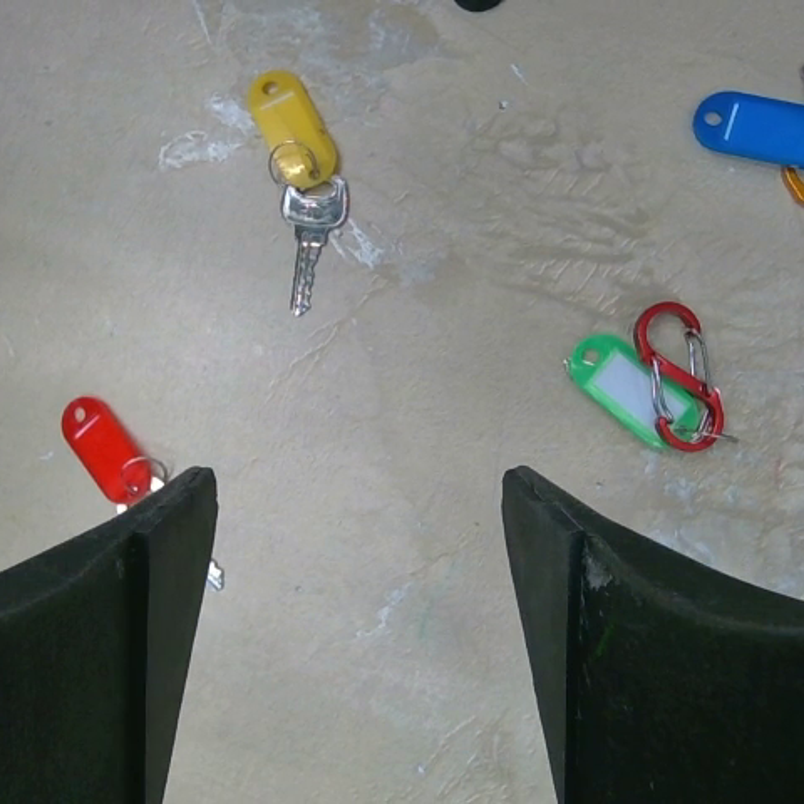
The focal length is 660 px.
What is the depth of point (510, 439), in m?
0.237
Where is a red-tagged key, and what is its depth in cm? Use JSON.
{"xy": [104, 444], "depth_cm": 26.0}
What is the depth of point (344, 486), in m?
0.247
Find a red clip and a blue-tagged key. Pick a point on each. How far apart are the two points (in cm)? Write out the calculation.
Red clip: pixel (682, 376), depth ≈ 22.0 cm
Blue-tagged key: pixel (764, 128), depth ≈ 21.7 cm
Offset in the image plane ≈ 8.7 cm
Depth offset = 22.0 - 21.7 = 0.3 cm
Distance = √(offset in the image plane² + depth offset²) = √(8.7² + 0.3²) = 8.7 cm
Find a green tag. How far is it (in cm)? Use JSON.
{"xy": [613, 389], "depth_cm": 22.7}
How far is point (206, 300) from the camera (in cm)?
25.6
